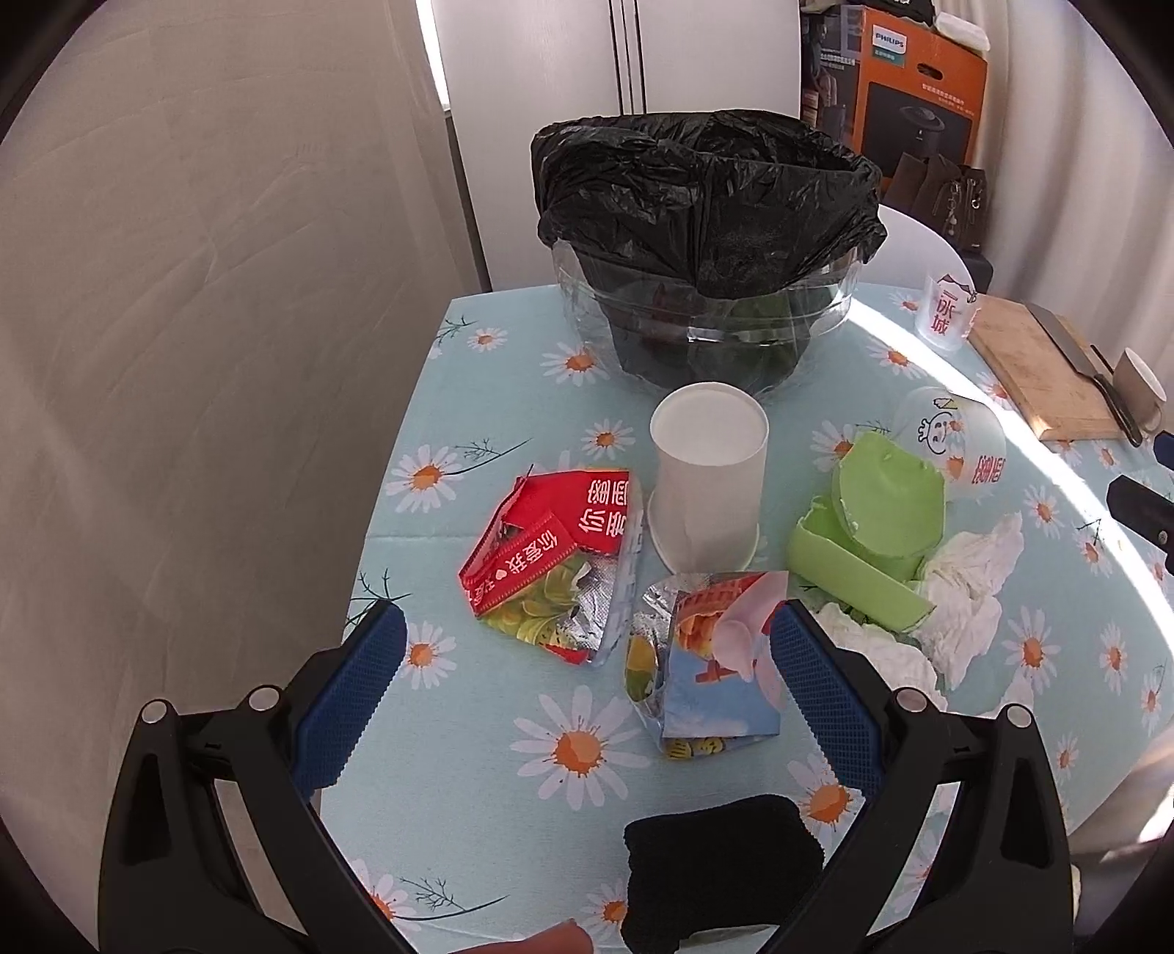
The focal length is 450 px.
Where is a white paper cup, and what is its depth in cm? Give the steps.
Pixel: (711, 432)
Endpoints: (658, 476), (762, 479)
Size in pixels = sqrt((762 - 658)**2 + (479 - 476)**2) = 104 px
True size ~ 4.8 cm
Distance from the camera = focal length * true size / size in pixels = 450 * 4.8 / 104 = 20.8 cm
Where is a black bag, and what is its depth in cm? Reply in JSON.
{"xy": [731, 203], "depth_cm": 18.0}
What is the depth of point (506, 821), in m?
0.172
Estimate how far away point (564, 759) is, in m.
0.192
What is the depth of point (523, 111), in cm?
93.1
